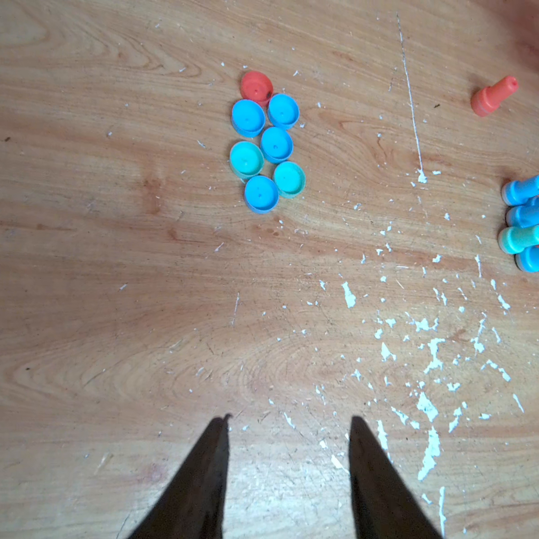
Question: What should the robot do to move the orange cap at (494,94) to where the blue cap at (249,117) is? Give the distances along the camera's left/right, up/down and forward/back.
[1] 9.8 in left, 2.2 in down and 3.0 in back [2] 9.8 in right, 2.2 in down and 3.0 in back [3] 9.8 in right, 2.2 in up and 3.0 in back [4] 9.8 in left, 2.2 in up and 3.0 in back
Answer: 1

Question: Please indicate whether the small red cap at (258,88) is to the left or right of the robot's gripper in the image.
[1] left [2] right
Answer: 1

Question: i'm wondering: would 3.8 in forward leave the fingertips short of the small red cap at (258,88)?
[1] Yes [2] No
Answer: 1

